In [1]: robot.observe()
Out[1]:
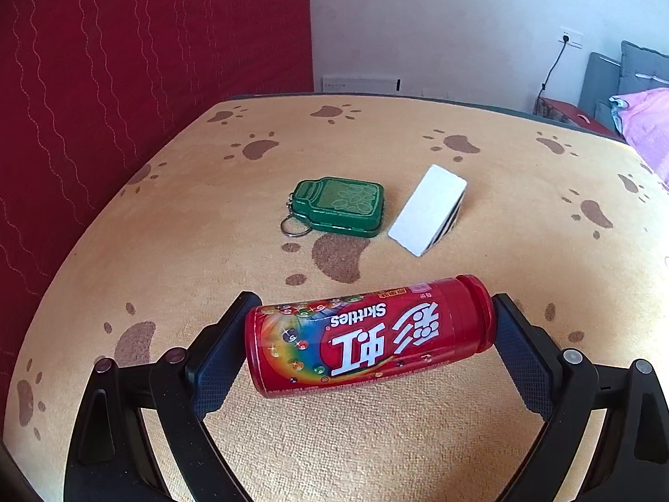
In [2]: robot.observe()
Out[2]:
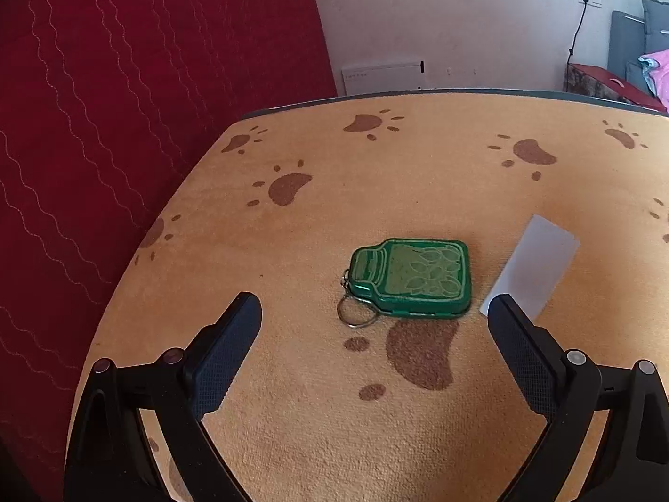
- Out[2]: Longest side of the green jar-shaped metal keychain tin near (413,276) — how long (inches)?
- around 2.6 inches
